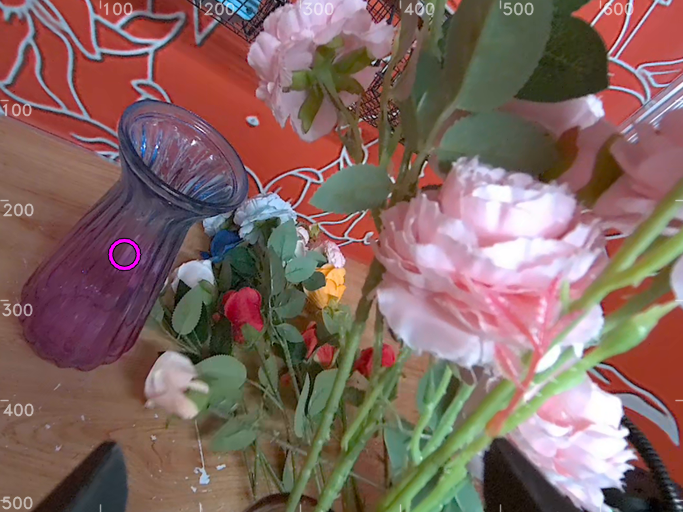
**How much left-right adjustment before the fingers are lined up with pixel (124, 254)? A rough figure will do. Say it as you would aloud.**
thirteen centimetres to the left

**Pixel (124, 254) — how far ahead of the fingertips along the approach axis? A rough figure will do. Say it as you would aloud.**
twenty-two centimetres

